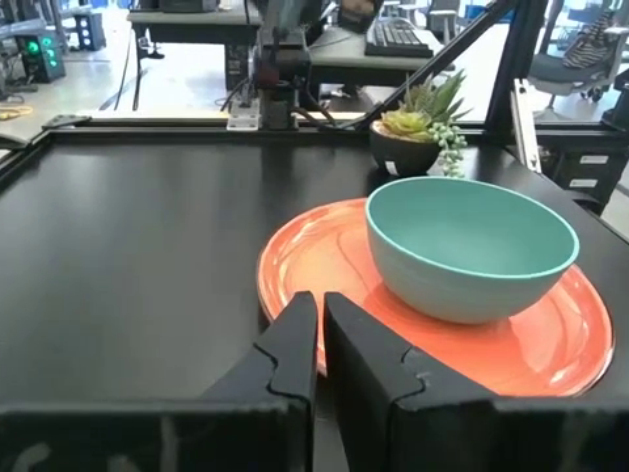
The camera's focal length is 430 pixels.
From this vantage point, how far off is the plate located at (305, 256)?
It's roughly 384 millimeters from the lens.
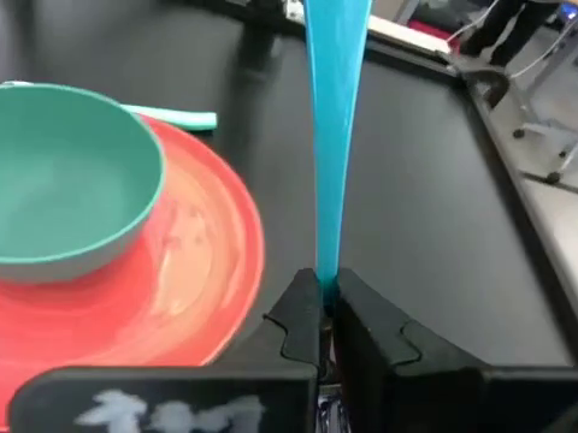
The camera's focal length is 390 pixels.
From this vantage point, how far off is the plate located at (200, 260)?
It's roughly 302 millimeters from the lens.
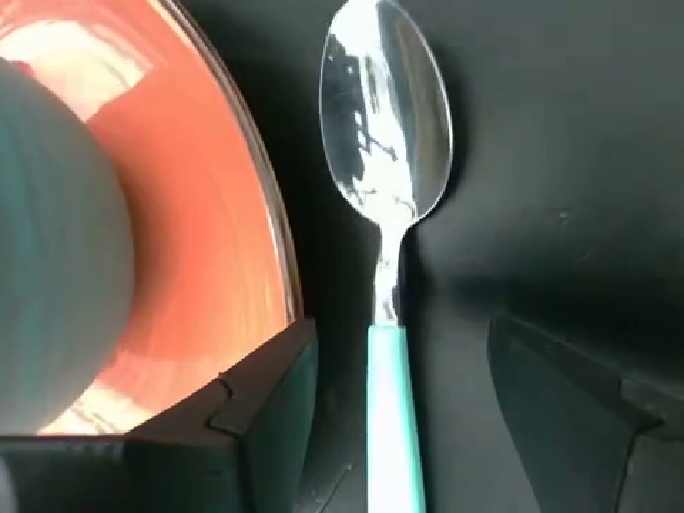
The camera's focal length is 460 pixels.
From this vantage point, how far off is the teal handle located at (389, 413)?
It's roughly 119 millimeters from the lens.
